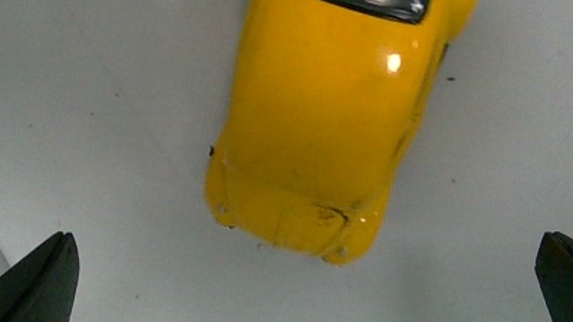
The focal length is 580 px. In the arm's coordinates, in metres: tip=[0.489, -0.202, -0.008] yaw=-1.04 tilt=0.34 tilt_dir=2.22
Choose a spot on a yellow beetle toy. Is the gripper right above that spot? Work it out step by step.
Yellow beetle toy: at (346, 51)
Spot straight below the gripper: (318, 180)
Error right in the image ≈ 0.001 m
Error up in the image ≈ 0.028 m
Image right, in the arm's axes = (cos(yaw), sin(yaw)) = (cos(-1.04), sin(-1.04)) = (0.506, -0.862)
Image up, in the arm's axes = (-sin(yaw), cos(yaw)) = (0.862, 0.506)
Move = error right × image right + error up × image up = 0.001 × (0.506, -0.862) + 0.028 × (0.862, 0.506) = (0.025, 0.013) m
New position = tip + move = (0.489, -0.202) + (0.025, 0.013) = (0.514, -0.189) m
Length of the move = √(0.025² + 0.013²) = 0.028 m
Lined up (within 0.02 m)? 0.028 ≥ 0.02, so no
